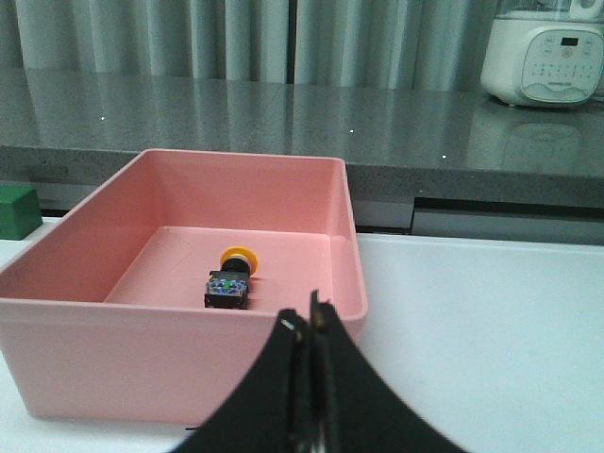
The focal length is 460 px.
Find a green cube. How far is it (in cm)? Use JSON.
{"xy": [20, 207], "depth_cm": 54.7}
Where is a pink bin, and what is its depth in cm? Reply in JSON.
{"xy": [109, 335], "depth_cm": 28.8}
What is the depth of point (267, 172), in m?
0.561
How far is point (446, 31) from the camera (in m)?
1.120
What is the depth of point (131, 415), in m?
0.323
